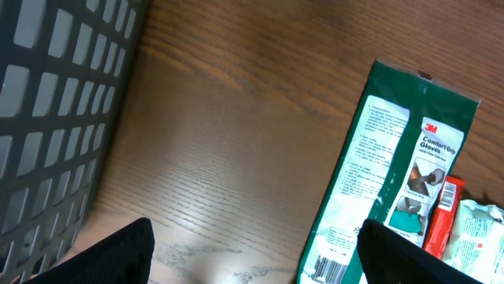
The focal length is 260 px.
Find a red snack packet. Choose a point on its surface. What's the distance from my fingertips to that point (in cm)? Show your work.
Where the fingertips would meet: at (251, 232), depth ~ 9.5 cm
Red snack packet: at (445, 211), depth ~ 30.2 cm
Forward = object depth - fingertip depth = 30.2 - 9.5 = 20.7 cm
Right of the fingertips ~ 22.9 cm
Down from the fingertips ~ 4.9 cm
Straight-line distance = sqrt(forward**2 + right**2 + down**2) = sqrt(20.7**2 + 22.9**2 + 4.9**2) = 31.3 cm
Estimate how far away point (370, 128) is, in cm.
29.1
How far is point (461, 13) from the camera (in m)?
0.294
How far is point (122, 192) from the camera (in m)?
0.298
